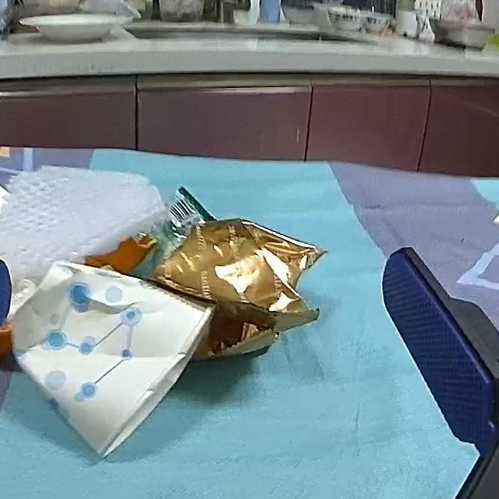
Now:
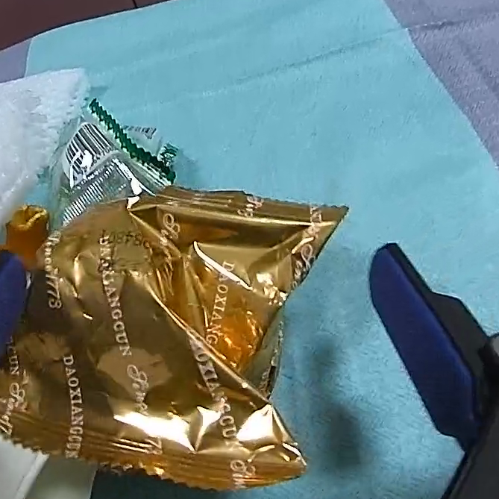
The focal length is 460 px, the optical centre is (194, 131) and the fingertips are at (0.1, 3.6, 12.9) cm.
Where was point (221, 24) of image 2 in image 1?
[237, 181]
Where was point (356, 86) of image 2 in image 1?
[319, 226]
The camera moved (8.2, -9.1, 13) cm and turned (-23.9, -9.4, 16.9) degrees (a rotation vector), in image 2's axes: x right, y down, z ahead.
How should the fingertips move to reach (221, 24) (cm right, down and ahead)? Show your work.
Match in image 1: (237, 181)
Lens distortion: small
Without the rotation = (237, 181) rotated by (23.9, 9.4, -16.9) degrees = (303, -43)
Parallax in x = 303 - 221 = 82 px
Pixels from centre = 303 - 194 = 109 px
Depth = (focal length * move right - pixels from centre * move ahead) / parallax = (460 * 8.2 - 109 * 13) / 82 = (3772 - 1417) / 82 = 2355 / 82 = 28.7 cm
Right of the camera ~ 1.8 cm
Down from the camera ~ -6.8 cm
From the fingertips = (right, down, depth) - fingertips = (1.8, -6.8, 28.7) - (0.1, 3.6, 12.9) = (1.7, -10.4, 15.8) cm
Is that point where the fingertips would close? no
